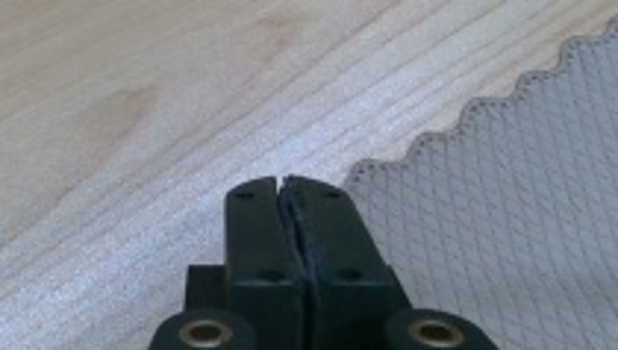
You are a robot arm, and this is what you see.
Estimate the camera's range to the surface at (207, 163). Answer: 12.1 cm
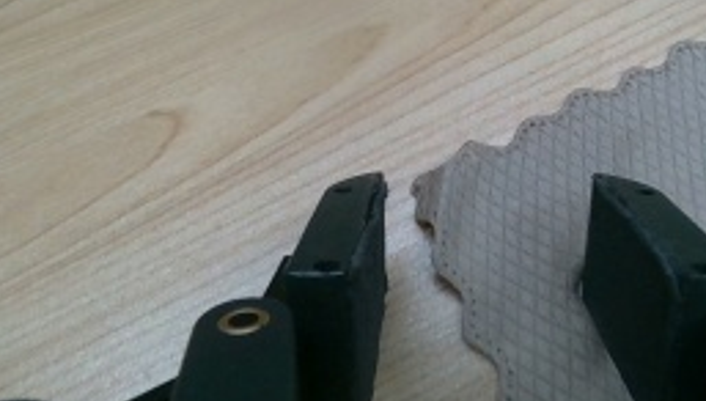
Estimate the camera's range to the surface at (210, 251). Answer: 12.2 cm
